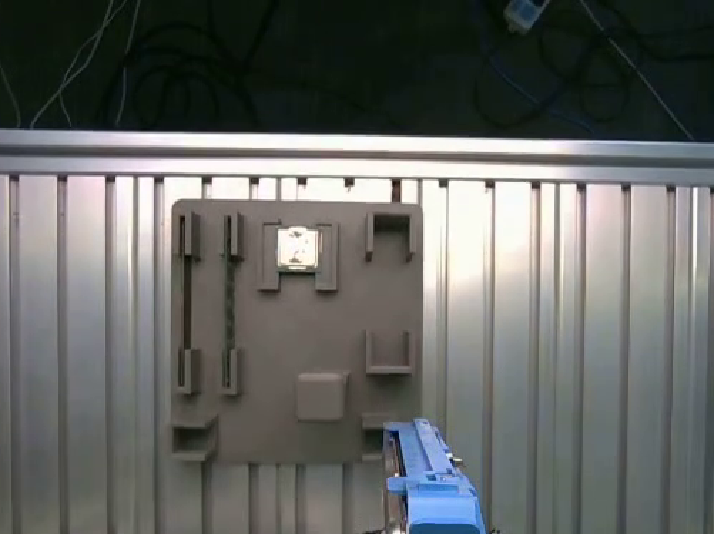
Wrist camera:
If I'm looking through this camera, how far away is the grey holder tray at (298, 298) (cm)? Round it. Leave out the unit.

46

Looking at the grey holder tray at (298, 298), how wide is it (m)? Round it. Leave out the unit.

0.20

